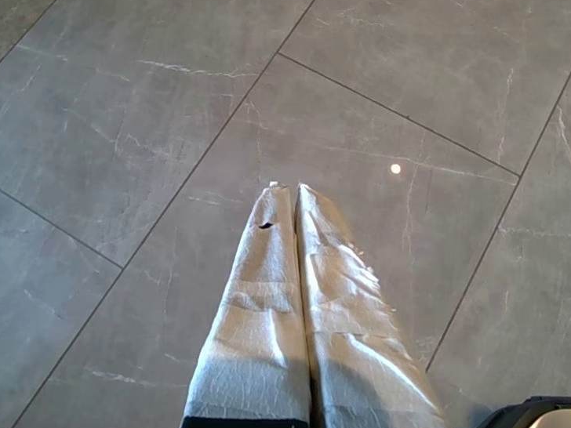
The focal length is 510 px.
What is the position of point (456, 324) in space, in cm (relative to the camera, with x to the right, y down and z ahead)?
(22.1, 14.5, 68.6)

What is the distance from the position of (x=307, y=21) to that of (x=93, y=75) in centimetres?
35.5

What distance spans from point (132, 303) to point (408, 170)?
43.4 centimetres

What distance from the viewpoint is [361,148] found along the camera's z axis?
76.9 centimetres

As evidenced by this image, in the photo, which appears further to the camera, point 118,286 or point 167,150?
point 167,150

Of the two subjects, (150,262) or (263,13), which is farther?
(263,13)

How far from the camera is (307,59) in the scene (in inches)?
32.22

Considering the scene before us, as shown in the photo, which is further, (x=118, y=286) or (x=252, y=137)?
(x=252, y=137)

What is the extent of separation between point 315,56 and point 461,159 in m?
0.275

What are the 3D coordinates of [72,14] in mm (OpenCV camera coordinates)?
(-356, -332, 825)

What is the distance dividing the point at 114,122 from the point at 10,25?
0.872 feet

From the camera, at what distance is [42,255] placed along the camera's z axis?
2.235 feet

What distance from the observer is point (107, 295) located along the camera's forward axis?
0.667 meters

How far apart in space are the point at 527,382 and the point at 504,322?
0.077m

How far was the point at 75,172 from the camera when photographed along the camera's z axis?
726 millimetres

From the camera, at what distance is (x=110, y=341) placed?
64.7 centimetres

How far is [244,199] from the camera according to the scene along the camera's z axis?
2.381 feet

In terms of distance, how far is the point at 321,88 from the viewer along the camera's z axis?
0.801m

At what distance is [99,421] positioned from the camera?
24.12 inches

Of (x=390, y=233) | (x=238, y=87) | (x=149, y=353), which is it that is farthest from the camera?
(x=238, y=87)

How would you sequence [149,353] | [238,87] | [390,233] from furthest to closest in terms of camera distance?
[238,87] > [390,233] > [149,353]

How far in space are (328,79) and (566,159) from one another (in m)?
0.370

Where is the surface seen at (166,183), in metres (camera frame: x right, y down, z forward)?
(-0.175, -0.044, 0.730)
